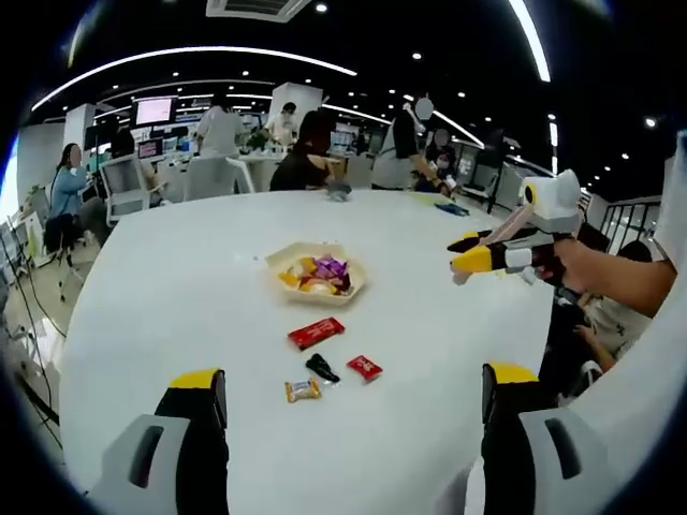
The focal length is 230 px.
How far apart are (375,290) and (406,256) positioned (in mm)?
203

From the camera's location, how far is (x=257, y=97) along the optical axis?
14.913 feet

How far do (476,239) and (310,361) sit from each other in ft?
0.899

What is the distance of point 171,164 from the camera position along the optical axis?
170.9 cm

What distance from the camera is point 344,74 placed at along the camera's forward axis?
384.0 centimetres

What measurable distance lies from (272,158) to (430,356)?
2.851 metres

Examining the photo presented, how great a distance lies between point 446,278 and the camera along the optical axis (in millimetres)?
554

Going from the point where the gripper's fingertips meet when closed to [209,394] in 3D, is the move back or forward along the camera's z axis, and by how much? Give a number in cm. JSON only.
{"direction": "back", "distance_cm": 5.6}

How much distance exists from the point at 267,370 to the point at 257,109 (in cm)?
670.6

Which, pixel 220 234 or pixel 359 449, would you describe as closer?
pixel 359 449

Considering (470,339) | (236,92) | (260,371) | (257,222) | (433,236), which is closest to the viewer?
(260,371)

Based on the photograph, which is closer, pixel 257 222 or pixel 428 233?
pixel 257 222

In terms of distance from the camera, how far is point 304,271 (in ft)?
1.447

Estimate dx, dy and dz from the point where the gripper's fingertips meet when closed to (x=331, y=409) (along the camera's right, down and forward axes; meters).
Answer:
(-0.020, 0.124, 0.108)

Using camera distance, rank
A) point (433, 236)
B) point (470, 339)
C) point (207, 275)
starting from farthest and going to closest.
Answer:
1. point (433, 236)
2. point (207, 275)
3. point (470, 339)

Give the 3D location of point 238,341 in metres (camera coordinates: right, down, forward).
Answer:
(-0.162, 0.114, 0.290)

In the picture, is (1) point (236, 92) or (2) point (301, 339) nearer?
(2) point (301, 339)

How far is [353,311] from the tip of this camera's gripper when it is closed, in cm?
27.4

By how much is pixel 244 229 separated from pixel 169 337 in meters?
0.421

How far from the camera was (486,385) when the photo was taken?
0.279 ft

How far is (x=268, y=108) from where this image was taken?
16.024 ft

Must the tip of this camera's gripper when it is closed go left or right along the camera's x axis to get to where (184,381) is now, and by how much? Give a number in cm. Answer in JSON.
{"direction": "left", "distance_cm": 6.9}

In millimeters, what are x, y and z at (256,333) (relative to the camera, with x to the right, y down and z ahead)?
(-141, 105, 312)

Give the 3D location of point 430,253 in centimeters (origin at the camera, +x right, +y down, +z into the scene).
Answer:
(25.1, -3.0, 67.5)

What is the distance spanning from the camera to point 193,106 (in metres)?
3.916

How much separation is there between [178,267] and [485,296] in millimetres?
740

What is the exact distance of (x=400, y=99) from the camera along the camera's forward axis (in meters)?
4.448
